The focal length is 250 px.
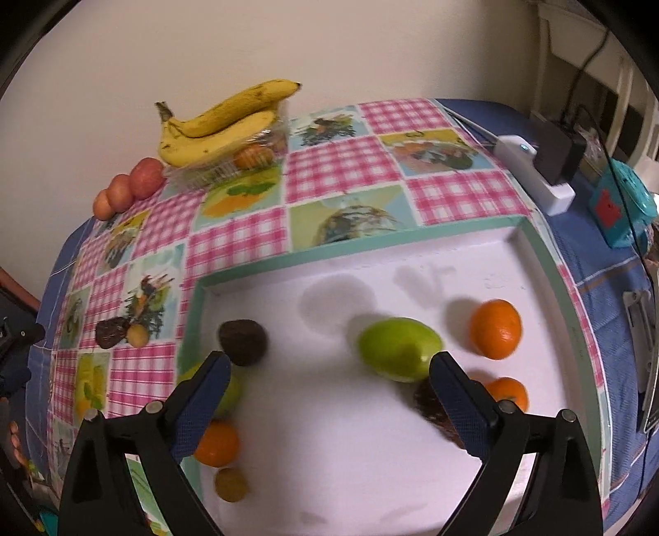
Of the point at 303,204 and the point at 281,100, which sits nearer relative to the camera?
the point at 303,204

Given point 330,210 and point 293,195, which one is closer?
point 330,210

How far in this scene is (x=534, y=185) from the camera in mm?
195

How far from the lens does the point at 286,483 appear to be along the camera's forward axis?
0.133 m

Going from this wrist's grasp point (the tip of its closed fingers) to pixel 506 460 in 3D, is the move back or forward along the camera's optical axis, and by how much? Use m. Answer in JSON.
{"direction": "back", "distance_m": 0.088}

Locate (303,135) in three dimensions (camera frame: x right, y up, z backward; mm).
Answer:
(-39, 228, -339)

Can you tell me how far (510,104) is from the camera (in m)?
0.325

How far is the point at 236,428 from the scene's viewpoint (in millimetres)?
159

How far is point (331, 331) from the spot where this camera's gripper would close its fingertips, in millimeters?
54

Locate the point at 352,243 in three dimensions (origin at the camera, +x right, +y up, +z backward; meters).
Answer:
(0.018, 0.030, -0.187)

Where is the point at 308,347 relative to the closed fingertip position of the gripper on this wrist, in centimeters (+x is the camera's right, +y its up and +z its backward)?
(-1.6, -1.0, -5.1)

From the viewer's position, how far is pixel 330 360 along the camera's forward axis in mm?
172

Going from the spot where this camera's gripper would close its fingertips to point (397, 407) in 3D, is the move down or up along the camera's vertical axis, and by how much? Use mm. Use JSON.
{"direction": "down", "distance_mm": 45}

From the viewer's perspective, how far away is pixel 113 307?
253 mm

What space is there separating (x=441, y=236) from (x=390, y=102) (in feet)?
1.048

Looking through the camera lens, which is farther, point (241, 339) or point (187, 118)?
point (187, 118)

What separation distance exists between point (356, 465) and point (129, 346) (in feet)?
0.877

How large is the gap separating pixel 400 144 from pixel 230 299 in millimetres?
272

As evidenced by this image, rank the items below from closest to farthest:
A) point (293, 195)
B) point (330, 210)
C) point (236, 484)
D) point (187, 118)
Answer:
point (236, 484)
point (330, 210)
point (293, 195)
point (187, 118)

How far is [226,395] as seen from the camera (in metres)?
0.149

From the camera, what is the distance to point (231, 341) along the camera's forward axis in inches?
6.50

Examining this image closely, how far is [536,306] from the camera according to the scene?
0.153m

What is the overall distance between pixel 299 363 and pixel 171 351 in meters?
0.135

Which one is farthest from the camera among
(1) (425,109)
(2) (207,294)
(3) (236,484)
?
(1) (425,109)

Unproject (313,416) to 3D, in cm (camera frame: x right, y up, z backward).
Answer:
(-1.0, -9.1, -15.5)

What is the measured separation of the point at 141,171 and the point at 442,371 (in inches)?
20.26

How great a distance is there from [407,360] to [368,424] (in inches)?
2.12
